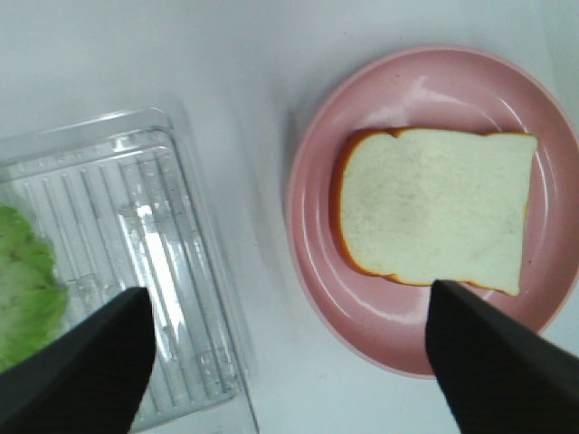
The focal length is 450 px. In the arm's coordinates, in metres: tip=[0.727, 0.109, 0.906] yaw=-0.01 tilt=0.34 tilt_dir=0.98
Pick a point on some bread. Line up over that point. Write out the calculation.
Bread: at (429, 202)
Where the gripper would land: (231, 224)
Gap right in the image ≈ 0.123 m
Gap up in the image ≈ 0.017 m
Image right, in the arm's axes = (cos(yaw), sin(yaw)) = (cos(-0.01), sin(-0.01)) = (1.000, -0.010)
Image up, in the arm's axes = (-sin(yaw), cos(yaw)) = (0.010, 1.000)
Move = gap right × image right + gap up × image up = 0.123 × (1.000, -0.010) + 0.017 × (0.010, 1.000) = (0.123, 0.016) m
Goal = tip + move = (0.727, 0.109) + (0.123, 0.016) = (0.850, 0.125) m
Length of the move = √(0.123² + 0.016²) = 0.124 m
Already lined up (within 0.02 m)? 0.124 ≥ 0.02, so no
